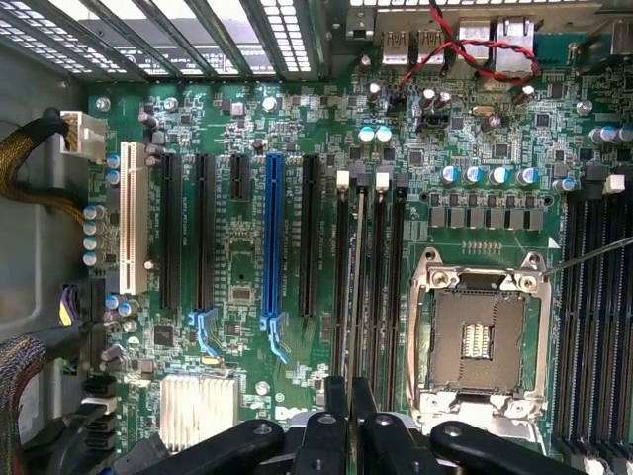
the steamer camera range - Not in the image
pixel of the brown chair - Brown chair not visible
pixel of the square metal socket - 480,336
